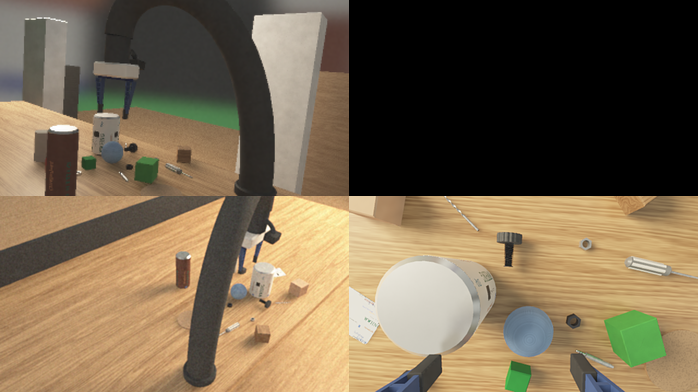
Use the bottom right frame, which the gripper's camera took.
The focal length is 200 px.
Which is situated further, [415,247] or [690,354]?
[690,354]

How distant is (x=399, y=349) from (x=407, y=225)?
155 mm

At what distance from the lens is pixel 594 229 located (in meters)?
0.240

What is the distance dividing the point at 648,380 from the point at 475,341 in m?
0.240

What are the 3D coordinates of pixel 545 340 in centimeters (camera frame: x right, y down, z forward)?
(2.3, 4.8, 20.4)

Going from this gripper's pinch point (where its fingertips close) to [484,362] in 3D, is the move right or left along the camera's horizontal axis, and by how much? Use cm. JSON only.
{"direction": "left", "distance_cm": 4.0}

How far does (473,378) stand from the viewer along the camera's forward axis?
0.859 ft

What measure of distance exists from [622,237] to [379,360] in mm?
344

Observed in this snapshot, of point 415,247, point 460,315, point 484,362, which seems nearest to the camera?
point 460,315

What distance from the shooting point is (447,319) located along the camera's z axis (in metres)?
0.138

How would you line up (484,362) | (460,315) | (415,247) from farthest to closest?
(484,362) > (415,247) > (460,315)

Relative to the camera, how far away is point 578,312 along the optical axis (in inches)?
9.97

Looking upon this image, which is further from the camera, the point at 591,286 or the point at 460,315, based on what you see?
the point at 591,286

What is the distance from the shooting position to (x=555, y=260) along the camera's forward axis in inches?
9.60

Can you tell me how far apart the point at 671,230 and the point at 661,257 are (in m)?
0.035

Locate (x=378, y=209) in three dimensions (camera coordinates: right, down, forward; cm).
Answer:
(-14.1, -8.2, 19.2)

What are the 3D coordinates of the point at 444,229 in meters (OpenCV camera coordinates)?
(-0.094, -0.077, 0.235)

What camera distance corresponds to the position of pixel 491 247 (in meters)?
0.240

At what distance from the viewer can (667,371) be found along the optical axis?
26.3 cm

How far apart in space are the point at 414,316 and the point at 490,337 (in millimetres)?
128

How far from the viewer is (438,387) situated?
0.262 metres

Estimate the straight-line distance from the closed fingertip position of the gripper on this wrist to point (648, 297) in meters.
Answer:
0.215

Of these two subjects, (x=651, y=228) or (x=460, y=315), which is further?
(x=651, y=228)

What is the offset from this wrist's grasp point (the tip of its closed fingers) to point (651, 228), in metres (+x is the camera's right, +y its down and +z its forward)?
(0.168, -0.127, 0.109)

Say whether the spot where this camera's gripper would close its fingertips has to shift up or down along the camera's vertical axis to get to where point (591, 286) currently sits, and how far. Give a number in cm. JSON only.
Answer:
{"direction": "up", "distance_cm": 5.6}

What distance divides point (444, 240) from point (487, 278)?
0.278 ft

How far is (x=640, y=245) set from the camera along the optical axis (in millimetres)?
244
